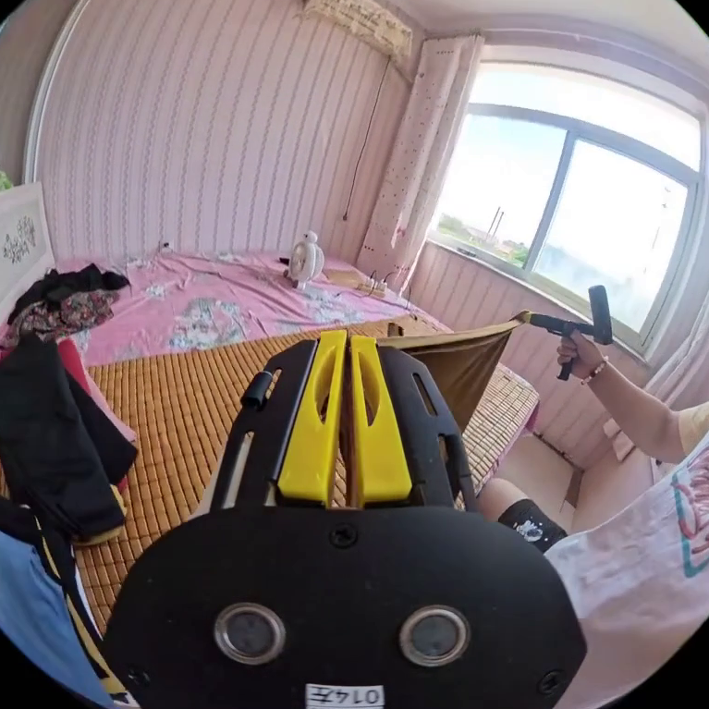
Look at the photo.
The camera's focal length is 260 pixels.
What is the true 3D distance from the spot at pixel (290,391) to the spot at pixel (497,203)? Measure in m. 2.22 metres
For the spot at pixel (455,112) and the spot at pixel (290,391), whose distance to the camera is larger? the spot at pixel (455,112)
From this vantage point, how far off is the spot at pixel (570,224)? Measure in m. 1.27 metres
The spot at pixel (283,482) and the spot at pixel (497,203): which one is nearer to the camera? the spot at pixel (283,482)
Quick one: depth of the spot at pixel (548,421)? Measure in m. 1.59 metres
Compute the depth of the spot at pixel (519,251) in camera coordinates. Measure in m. 1.58 metres
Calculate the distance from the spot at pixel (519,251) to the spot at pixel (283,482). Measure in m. 2.10 metres
